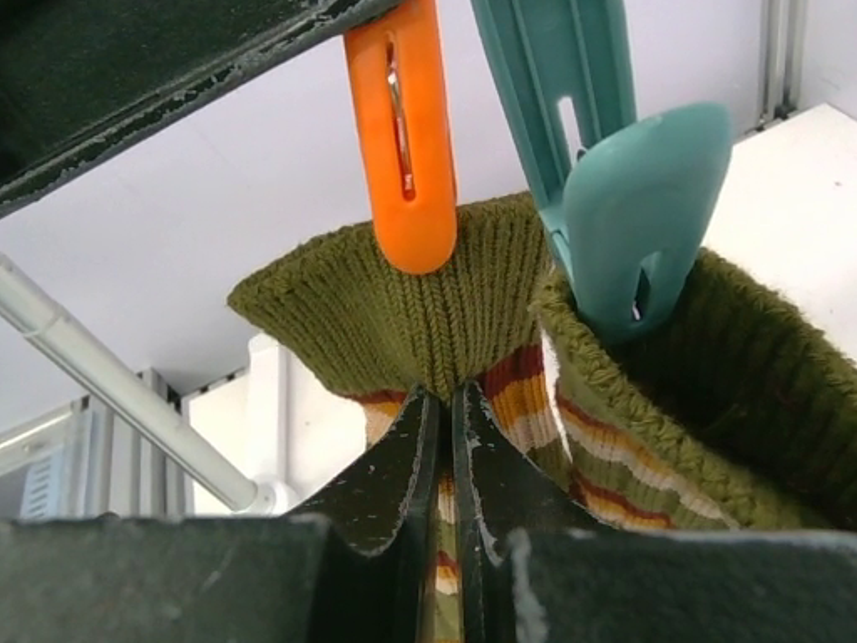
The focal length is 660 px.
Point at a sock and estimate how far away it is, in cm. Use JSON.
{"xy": [377, 330], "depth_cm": 13.5}
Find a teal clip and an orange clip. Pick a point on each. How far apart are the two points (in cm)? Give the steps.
Teal clip: pixel (626, 220), depth: about 8.6 cm
Orange clip: pixel (392, 54), depth: about 9.9 cm
Difference across the image: about 4.2 cm
Depth difference = 9.9 - 8.6 = 1.3 cm
Straight-line distance = sqrt(difference across the image^2 + depth difference^2) = sqrt(4.2^2 + 1.3^2) = 4.4 cm
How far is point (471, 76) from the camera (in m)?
0.583
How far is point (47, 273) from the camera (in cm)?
57.9
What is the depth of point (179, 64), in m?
0.095
